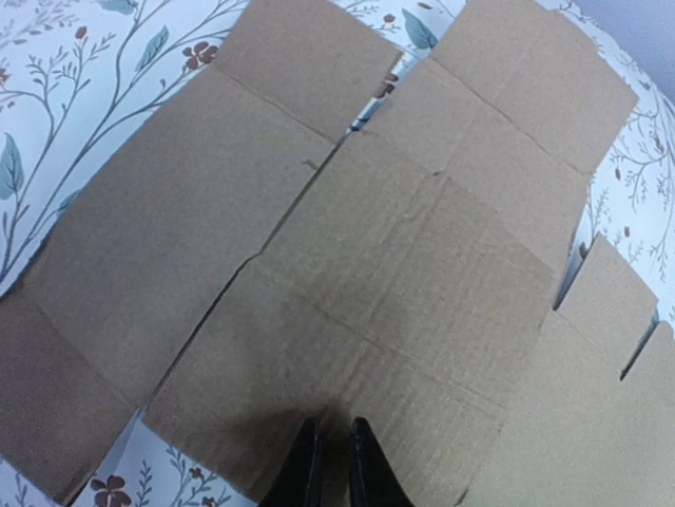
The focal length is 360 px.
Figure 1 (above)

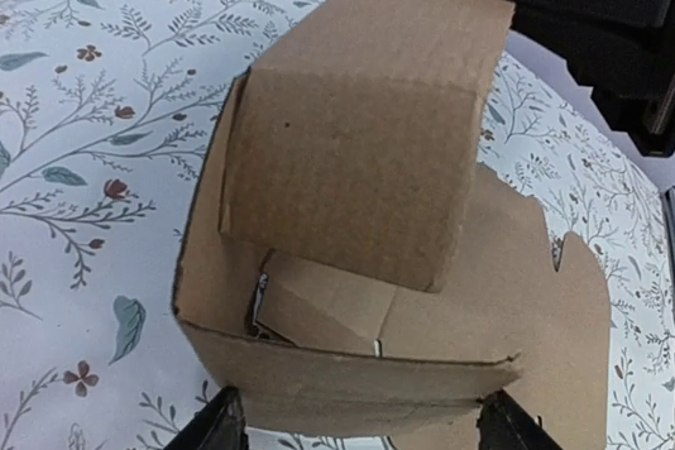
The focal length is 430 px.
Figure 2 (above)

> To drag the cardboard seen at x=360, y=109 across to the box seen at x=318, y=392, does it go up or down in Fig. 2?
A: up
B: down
B
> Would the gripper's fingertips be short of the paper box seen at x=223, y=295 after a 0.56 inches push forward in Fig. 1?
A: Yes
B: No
A
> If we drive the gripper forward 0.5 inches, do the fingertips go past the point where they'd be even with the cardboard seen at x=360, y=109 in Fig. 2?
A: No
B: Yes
A
